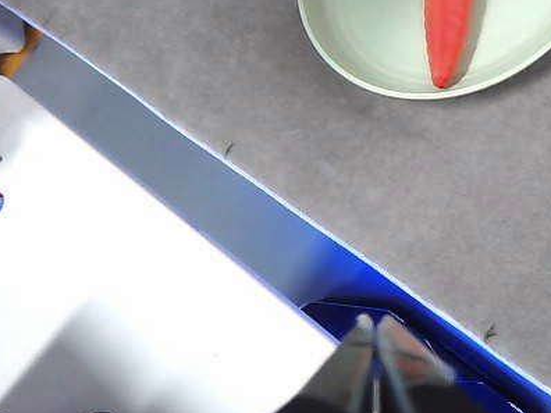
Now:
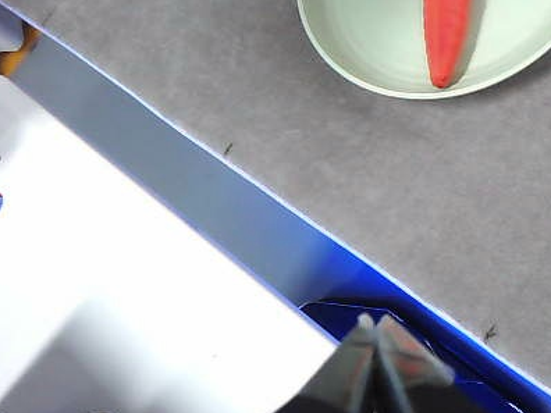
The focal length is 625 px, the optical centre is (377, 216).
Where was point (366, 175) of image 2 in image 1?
[366, 175]
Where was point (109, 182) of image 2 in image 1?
[109, 182]
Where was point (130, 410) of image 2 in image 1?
[130, 410]
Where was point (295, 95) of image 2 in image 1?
[296, 95]
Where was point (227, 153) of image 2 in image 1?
[227, 153]
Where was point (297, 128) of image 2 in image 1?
[297, 128]
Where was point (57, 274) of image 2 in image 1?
[58, 274]
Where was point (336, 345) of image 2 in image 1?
[336, 345]
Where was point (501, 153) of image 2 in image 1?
[501, 153]
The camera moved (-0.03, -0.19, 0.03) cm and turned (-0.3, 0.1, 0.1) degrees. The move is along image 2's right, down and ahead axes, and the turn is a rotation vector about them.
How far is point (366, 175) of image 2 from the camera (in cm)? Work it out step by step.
In image 1: (366, 175)
Lens distortion: small
Without the rotation = (366, 175) rotated by (0.3, -0.1, -0.1) degrees = (365, 172)
Shift in y = 172 - 175 = -3 px, too small to triangulate
Depth ≈ 40.0 cm
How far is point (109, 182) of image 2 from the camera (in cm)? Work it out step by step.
In image 1: (109, 182)
Lens distortion: small
Without the rotation = (109, 182) rotated by (0.3, -0.1, -0.1) degrees = (108, 179)
Shift in y = 179 - 182 = -3 px, too small to triangulate
Depth ≈ 45.3 cm
